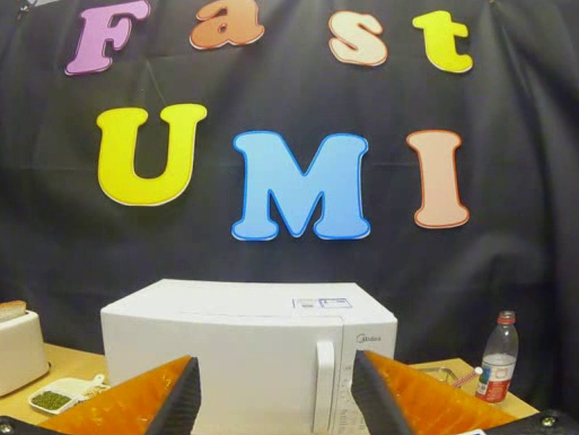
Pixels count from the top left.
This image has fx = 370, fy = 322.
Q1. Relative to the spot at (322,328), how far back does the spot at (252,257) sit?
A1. Seen from the camera, the spot at (252,257) lies further off than the spot at (322,328) by about 438 mm.

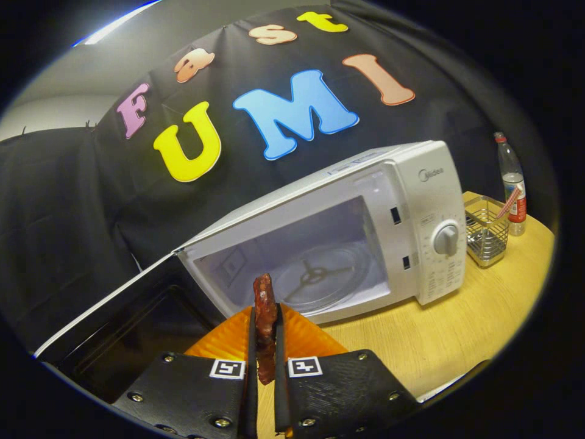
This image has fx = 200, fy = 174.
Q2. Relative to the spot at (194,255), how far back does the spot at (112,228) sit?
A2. Seen from the camera, the spot at (112,228) lies further off than the spot at (194,255) by about 463 mm.

